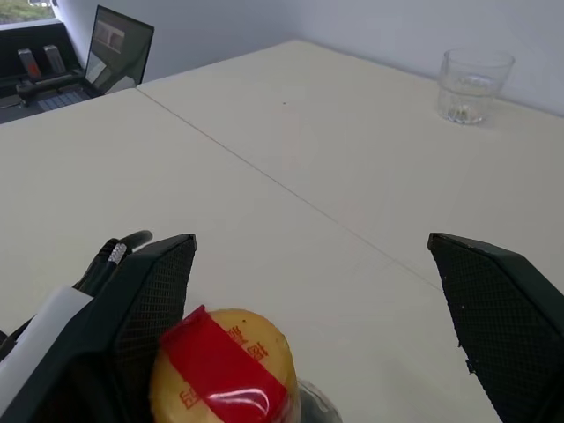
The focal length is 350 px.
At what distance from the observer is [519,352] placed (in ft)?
0.21

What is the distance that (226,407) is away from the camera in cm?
6.2

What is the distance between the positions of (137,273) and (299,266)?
0.765 feet

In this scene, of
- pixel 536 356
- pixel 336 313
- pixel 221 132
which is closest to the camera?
pixel 536 356

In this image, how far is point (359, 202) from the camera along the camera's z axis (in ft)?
1.18

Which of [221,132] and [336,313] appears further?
[221,132]

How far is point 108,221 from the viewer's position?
0.34 metres

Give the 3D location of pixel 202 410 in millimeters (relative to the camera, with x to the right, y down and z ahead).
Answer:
(-13, 36, 62)

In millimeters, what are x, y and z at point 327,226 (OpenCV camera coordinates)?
(50, 16, 333)

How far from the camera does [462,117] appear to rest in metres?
0.48

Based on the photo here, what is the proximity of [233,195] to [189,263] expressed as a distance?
27.3cm

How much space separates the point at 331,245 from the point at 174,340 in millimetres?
255

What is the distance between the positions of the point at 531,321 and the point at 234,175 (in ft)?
1.16

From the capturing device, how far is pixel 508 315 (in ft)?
0.22

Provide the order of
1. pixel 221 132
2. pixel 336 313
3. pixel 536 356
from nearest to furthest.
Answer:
pixel 536 356, pixel 336 313, pixel 221 132

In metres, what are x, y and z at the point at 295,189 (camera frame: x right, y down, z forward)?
(0.023, -0.022, 0.380)

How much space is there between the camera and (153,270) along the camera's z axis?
0.07m

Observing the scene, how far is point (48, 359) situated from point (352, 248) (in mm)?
277

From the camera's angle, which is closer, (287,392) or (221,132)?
(287,392)

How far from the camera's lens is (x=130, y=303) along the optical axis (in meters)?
0.06

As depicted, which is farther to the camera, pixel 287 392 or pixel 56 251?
pixel 56 251

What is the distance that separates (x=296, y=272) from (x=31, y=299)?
211mm

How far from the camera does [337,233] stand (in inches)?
12.82
